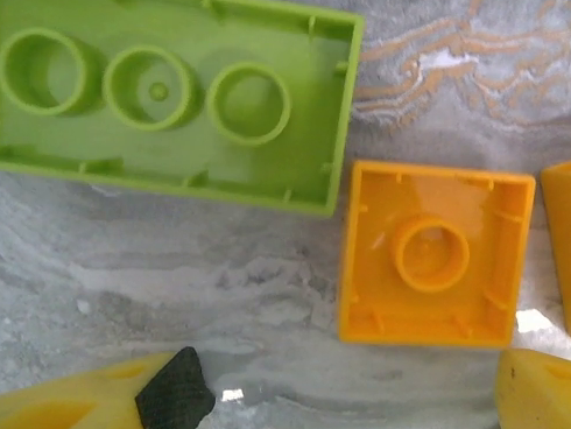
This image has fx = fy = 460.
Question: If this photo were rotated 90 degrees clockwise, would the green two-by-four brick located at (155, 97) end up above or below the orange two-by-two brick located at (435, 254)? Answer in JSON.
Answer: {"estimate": "above"}

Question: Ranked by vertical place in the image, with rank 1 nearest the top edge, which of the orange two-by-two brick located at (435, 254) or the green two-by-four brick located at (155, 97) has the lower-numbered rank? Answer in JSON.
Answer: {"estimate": "the green two-by-four brick"}

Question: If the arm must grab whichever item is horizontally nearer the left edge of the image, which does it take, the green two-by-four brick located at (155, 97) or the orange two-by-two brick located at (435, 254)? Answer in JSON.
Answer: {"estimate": "the green two-by-four brick"}

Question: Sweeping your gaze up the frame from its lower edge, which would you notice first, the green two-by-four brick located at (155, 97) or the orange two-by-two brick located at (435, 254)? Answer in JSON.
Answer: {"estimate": "the orange two-by-two brick"}

